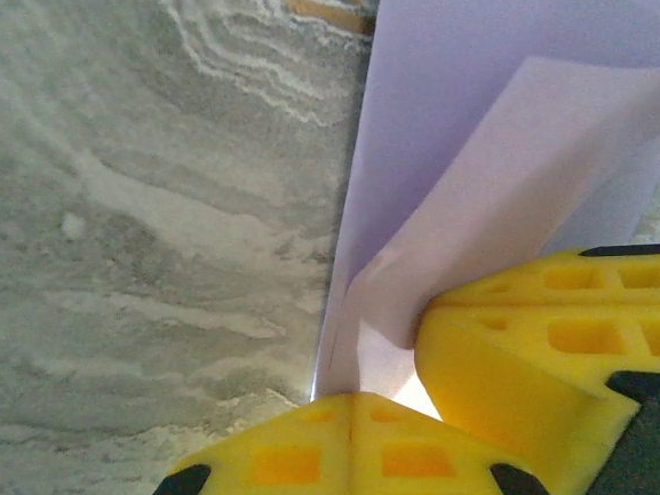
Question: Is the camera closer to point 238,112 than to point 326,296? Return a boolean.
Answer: True

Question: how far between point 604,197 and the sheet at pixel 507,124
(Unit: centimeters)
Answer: 4.5 cm.

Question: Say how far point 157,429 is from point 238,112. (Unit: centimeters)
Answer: 5.0 cm.

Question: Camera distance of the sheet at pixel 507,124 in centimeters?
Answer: 7.8 cm.

